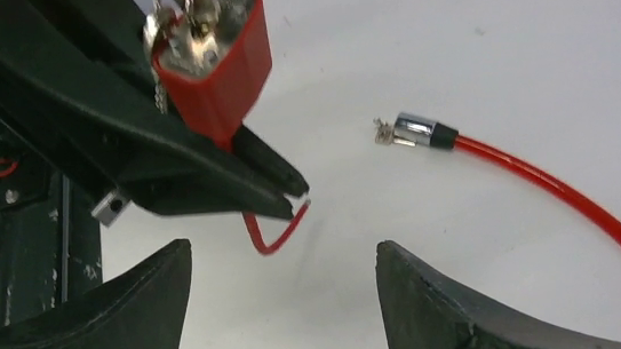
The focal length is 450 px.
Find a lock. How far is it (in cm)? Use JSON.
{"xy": [206, 45], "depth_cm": 10.8}
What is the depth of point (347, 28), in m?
0.60
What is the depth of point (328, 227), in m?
0.41
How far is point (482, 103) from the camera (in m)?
0.48
